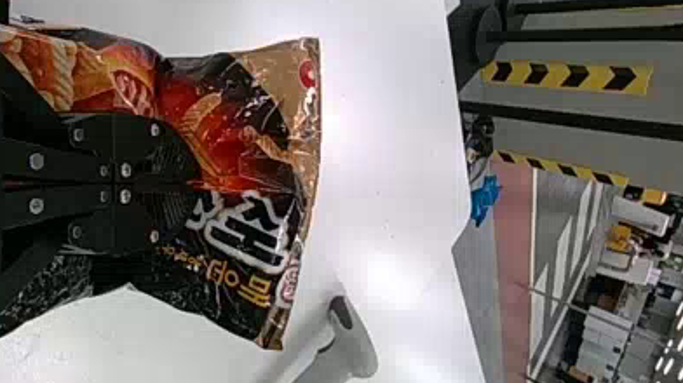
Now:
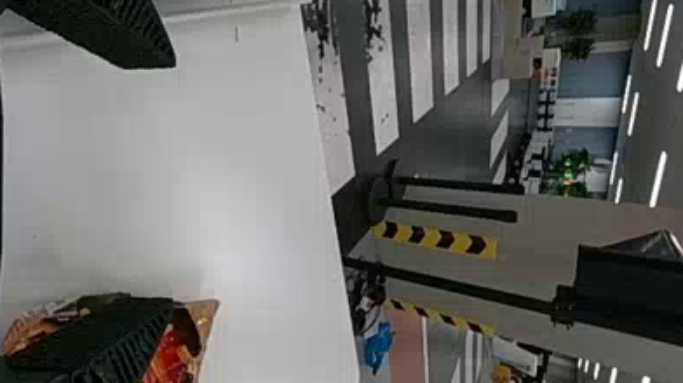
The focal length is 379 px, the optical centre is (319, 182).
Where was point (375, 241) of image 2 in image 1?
[483, 85]
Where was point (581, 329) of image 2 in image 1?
out of view
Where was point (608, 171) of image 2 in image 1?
out of view
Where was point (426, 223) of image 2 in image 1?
[550, 58]
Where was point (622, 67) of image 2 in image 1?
out of view
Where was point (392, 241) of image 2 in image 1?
[505, 84]
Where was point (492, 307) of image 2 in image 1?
[630, 154]
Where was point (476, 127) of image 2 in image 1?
out of view
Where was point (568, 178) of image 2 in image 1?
out of view
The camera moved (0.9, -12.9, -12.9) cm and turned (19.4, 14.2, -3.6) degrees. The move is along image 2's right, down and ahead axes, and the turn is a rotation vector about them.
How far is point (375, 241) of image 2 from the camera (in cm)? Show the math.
Match in image 1: (483, 85)
Lens distortion: small
Without the rotation = (483, 85) rotated by (-19.4, -14.2, 3.6) degrees = (379, 225)
Parallax in y = 225 - 241 = -16 px
Pixels from centre = 225 - 182 = 43 px
Depth = (focal length * move down - pixels from centre * move ahead) / parallax = (379 * (-12.9) - 43 * (-12.9)) / (-16) = (-4889.1 - (-554.7)) / (-16) = -4334.4 / (-16) = 270.9 cm
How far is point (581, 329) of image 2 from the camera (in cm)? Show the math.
Match in image 1: out of view, so can't triangulate
Estimated depth ≈ 216.6 cm
